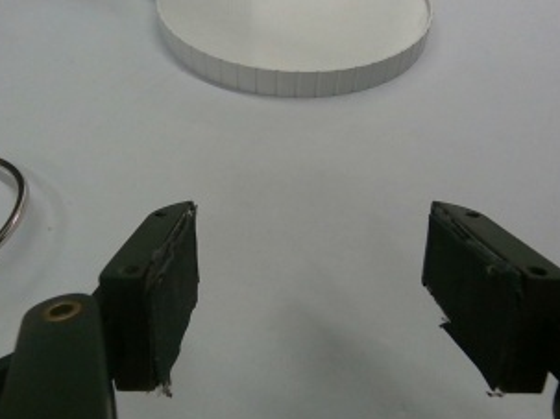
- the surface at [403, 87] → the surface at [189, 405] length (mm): 186
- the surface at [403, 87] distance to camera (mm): 219
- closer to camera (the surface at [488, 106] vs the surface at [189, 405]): surface at [189, 405]
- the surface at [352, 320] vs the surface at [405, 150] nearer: surface at [352, 320]
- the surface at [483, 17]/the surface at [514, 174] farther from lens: surface at [483, 17]
